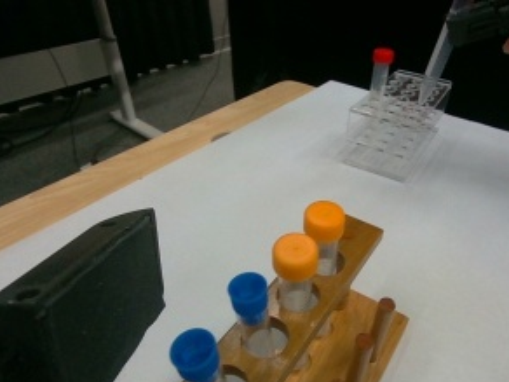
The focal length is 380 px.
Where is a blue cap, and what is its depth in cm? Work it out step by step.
Pixel: (194, 353)
Edge pixels: (176, 368), (216, 348)
Size in pixels = √((216 − 176)² + (368 − 348)²) = 45 px
Real size ≈ 1.5 cm
Distance from the camera = focal length × real size ÷ size in pixels = 380 × 1.5 ÷ 45 = 12.7 cm
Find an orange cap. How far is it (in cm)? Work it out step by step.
Pixel: (295, 248)
Edge pixels: (272, 257), (318, 257)
Size in pixels = 318 − 272 = 46 px
Real size ≈ 2.0 cm
Distance from the camera = focal length × real size ÷ size in pixels = 380 × 2.0 ÷ 46 = 16.5 cm
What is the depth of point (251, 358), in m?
0.17
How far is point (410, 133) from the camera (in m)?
0.42
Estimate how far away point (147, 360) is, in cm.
25.8
